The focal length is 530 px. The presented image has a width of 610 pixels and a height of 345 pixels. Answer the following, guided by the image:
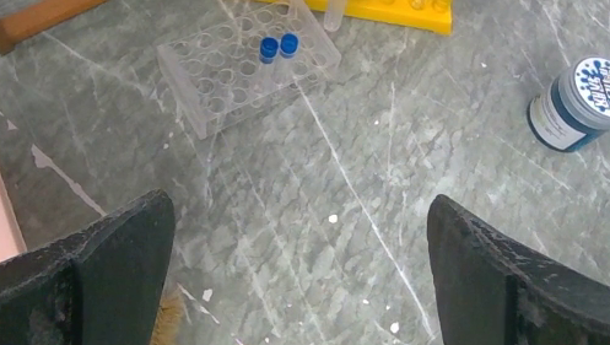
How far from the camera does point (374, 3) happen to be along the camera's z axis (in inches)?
19.47

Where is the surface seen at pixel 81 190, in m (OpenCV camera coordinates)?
(-0.167, 0.013, 0.403)

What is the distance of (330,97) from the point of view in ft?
1.530

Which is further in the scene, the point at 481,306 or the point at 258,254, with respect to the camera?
the point at 258,254

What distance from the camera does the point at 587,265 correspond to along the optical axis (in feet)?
1.477

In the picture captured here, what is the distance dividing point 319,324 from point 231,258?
82mm

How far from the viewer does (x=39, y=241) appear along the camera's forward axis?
386 mm

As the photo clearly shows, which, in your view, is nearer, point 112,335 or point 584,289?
point 584,289

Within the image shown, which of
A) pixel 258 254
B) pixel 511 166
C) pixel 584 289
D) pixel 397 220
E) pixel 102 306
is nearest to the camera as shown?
pixel 584 289

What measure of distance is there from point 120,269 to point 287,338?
29.7 centimetres

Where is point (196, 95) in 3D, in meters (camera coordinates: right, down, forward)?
(-0.086, -0.062, 0.423)

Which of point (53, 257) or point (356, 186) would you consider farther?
point (356, 186)

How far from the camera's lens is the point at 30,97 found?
0.422 metres

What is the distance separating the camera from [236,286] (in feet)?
1.303

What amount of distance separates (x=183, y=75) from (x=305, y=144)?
0.372 feet

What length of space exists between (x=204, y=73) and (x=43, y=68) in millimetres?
129

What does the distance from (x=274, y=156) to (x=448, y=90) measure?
0.180 meters

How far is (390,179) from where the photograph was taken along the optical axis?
1.470ft

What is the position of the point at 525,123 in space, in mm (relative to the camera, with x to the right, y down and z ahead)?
(209, -46, 492)

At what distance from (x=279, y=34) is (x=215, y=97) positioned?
0.290 feet

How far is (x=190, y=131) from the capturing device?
0.434 metres

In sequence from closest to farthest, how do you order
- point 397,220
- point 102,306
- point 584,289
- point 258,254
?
point 584,289, point 102,306, point 258,254, point 397,220

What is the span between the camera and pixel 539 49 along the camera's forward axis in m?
0.527
